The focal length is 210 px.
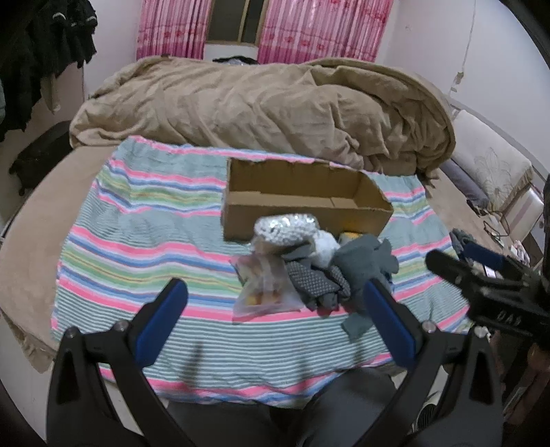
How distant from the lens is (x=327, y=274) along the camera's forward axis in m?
0.229

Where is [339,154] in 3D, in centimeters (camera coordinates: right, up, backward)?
(16.3, 16.8, -48.3)

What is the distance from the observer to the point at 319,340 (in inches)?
8.10

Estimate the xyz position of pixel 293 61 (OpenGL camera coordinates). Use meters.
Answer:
(0.248, 2.001, -2.042)

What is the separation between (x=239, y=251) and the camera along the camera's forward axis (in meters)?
0.271

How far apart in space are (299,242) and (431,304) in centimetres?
28.5

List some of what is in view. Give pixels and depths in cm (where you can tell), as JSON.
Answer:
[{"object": "rumpled tan blanket", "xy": [258, 103], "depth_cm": 45.5}, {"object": "striped towel", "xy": [138, 241], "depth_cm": 25.8}, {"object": "open empty cardboard box", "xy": [303, 203]}, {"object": "clear plastic bag", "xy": [265, 292]}]

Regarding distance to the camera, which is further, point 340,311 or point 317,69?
point 317,69

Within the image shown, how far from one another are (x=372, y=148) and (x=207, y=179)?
1.395ft

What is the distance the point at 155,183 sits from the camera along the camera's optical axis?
339 mm

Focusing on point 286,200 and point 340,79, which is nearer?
point 286,200

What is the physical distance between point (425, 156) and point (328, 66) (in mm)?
451

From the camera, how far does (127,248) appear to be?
0.245m

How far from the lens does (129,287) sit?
0.711 feet

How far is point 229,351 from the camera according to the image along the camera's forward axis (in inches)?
7.04

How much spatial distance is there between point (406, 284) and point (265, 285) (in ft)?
0.772

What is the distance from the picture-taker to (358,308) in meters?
0.229

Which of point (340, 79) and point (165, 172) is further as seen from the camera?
point (340, 79)
